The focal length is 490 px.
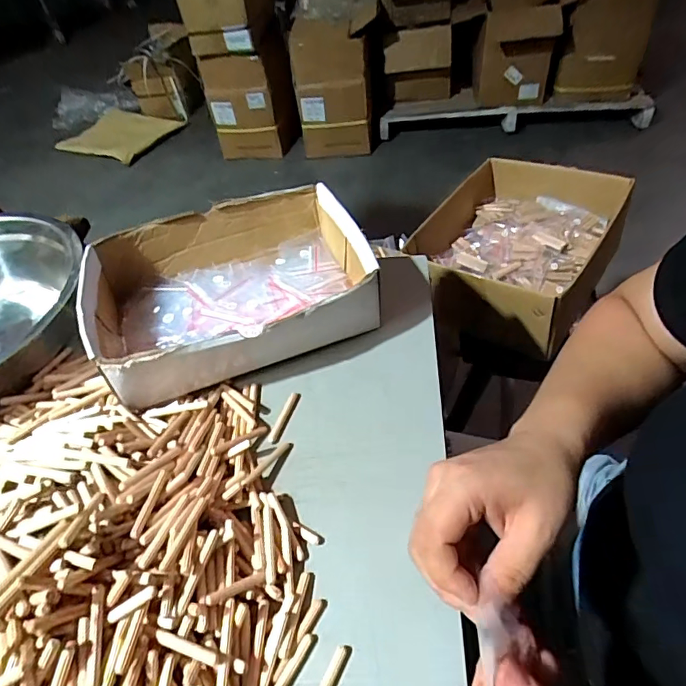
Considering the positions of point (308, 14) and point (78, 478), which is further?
point (308, 14)

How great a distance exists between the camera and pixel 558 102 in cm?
206.4

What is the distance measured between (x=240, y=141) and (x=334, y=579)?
2130mm

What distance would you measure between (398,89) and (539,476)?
215.3 centimetres

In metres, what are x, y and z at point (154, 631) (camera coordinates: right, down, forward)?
(-0.106, 0.162, 0.276)

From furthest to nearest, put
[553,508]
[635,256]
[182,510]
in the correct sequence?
1. [635,256]
2. [182,510]
3. [553,508]

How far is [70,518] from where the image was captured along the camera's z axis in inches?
11.21

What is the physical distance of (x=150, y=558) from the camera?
0.295 meters

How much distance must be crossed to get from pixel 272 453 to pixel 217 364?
3.55 inches

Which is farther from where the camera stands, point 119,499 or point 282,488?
point 282,488

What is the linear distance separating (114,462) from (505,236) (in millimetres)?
672

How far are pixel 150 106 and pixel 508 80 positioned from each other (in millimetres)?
1648

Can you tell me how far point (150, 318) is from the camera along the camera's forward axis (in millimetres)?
461

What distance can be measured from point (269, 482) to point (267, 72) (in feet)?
6.279

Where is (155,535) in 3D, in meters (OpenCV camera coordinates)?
(-0.115, 0.118, 0.302)

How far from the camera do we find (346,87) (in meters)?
1.971

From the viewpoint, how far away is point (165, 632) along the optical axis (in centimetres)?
27.4

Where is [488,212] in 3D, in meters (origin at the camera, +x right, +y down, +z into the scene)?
(0.252, -0.227, 0.853)

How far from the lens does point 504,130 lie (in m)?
2.052

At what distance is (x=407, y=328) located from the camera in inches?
17.79

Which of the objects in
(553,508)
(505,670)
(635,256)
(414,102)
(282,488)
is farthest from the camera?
(414,102)

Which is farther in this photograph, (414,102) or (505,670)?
(414,102)

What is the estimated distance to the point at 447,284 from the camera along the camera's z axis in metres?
0.694
